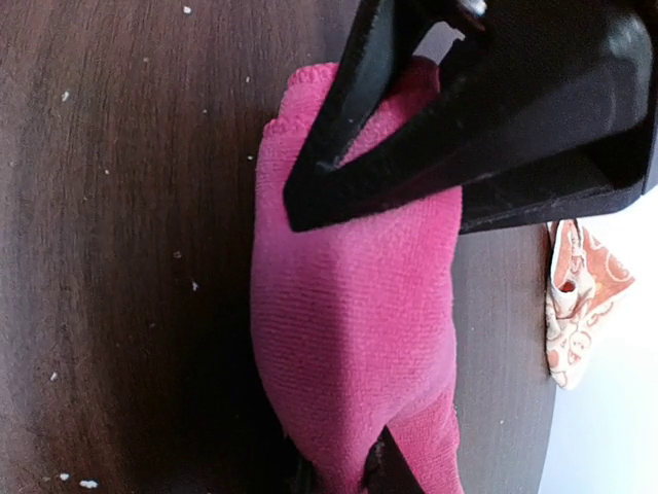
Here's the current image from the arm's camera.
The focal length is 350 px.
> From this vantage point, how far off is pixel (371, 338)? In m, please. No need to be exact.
About 0.07 metres.
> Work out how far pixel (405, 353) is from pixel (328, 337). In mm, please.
About 17 millimetres.
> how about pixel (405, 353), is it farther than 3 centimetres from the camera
Yes.
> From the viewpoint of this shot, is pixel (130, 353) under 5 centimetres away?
No.
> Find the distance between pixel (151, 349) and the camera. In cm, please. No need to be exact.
About 8 centimetres.
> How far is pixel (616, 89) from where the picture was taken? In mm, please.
About 30 millimetres.
